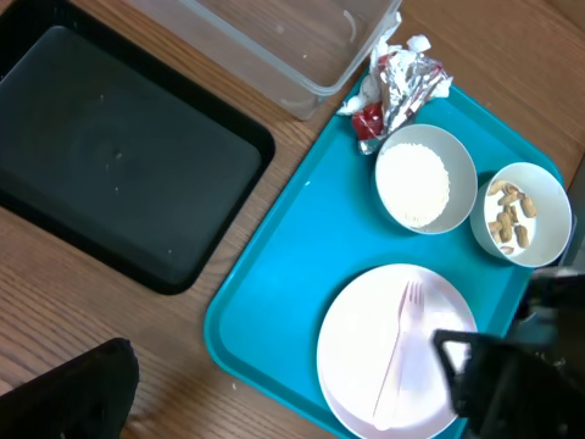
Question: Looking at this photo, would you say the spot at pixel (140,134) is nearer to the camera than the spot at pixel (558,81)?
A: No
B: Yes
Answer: B: Yes

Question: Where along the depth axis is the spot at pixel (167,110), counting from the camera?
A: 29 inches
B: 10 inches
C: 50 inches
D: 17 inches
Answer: D: 17 inches

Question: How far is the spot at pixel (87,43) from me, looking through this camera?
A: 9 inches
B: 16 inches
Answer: B: 16 inches

